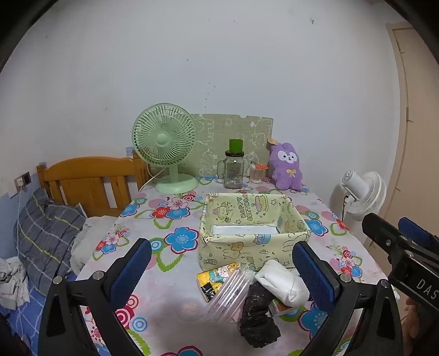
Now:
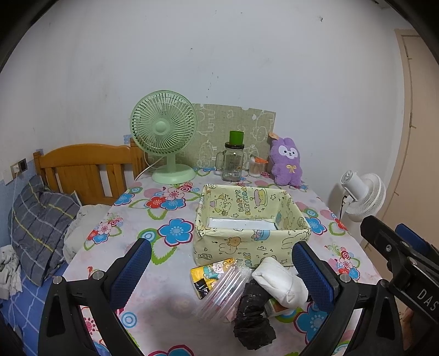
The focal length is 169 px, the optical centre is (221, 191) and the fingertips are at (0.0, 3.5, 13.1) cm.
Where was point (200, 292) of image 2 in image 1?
[207, 296]
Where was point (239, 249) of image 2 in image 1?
[242, 254]
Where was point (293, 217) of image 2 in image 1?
[294, 221]
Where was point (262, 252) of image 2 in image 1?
[264, 255]
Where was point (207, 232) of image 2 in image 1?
[211, 239]
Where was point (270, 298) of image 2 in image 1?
[274, 298]
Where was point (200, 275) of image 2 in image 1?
[206, 279]
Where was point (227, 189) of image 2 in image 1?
[229, 197]
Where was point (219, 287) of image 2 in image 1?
[224, 289]
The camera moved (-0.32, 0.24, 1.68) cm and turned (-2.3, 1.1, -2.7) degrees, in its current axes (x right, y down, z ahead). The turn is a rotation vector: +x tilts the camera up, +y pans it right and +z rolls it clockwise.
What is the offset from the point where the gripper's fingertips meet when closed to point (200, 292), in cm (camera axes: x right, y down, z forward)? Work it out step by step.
Match in image 1: (207, 296)
Lens distortion: too large to triangulate
Estimated depth ≈ 22.1 cm
Right of the camera ≈ -3.1 cm
Down from the camera ≈ 15.3 cm
Offset = (right, down, depth) - fingertips = (-3.1, 15.3, 22.1) - (0.0, 3.5, 13.1) = (-3.1, 11.8, 9.0) cm
Between the fingers? no
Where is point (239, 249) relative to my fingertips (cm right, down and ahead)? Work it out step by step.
Match in image 1: (242, 254)
Lens distortion: small
Corrected for the turn = (242, 254) rotated by (2.3, -1.1, 2.7) degrees = (236, 247)
Disparity in x = 236 - 239 = -3 px, too small to triangulate
Estimated depth ≈ 26.7 cm
Right of the camera ≈ 3.0 cm
Down from the camera ≈ 9.7 cm
Offset = (right, down, depth) - fingertips = (3.0, 9.7, 26.7) - (0.0, 3.5, 13.1) = (3.0, 6.2, 13.6) cm
Between the fingers? no
